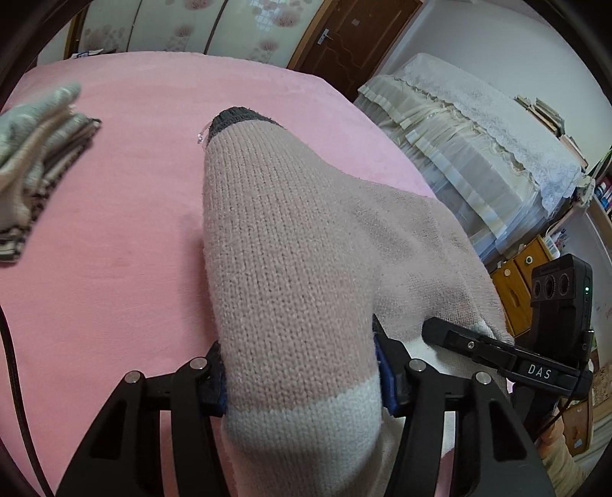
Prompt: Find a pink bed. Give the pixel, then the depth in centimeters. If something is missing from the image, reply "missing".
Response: [114, 229], 16.8 cm

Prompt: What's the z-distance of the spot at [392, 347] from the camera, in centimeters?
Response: The image puts the spot at [392, 347] at a depth of 9.1 cm.

